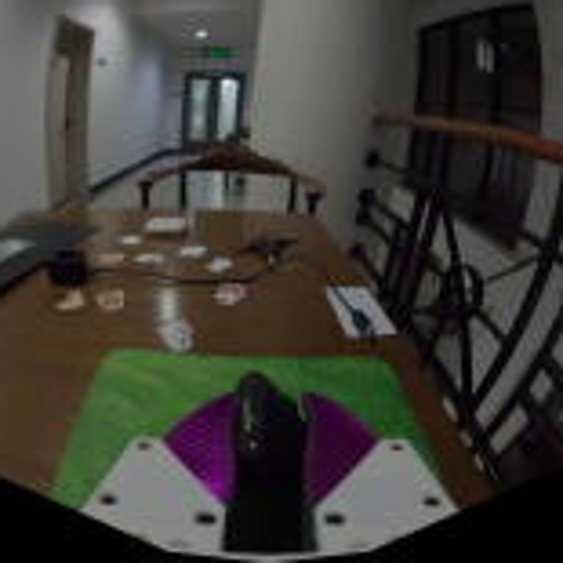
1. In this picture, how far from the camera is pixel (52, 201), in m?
2.380 m
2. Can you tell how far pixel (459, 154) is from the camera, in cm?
321.9 cm
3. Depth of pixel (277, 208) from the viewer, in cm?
160.3 cm
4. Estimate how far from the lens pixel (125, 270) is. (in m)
0.368 m
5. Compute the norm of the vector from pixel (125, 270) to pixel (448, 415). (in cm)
38.6 cm
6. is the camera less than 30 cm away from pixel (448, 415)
Yes
